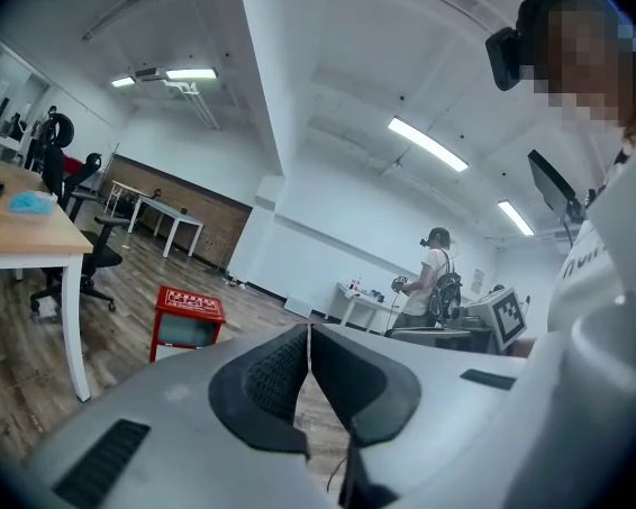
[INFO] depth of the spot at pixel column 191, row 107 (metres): 2.60
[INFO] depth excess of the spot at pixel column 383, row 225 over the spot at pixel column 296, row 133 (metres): 0.86
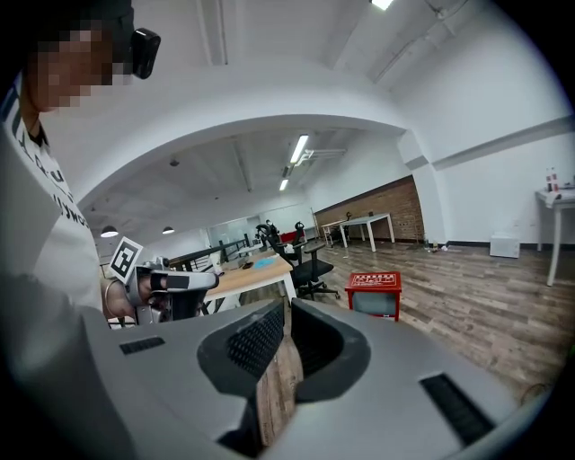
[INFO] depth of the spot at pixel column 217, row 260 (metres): 1.24
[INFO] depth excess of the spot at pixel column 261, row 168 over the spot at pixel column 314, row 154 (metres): 1.34
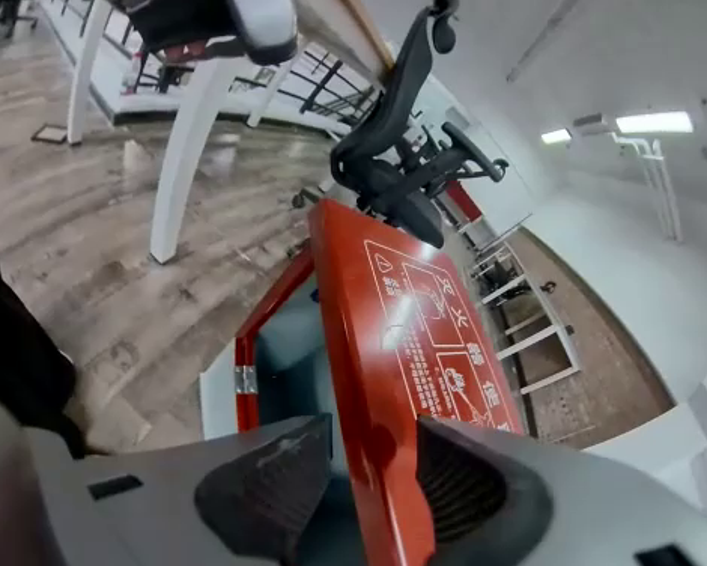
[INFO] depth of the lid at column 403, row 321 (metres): 0.16
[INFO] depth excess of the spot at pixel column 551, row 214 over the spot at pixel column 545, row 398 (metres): 2.27
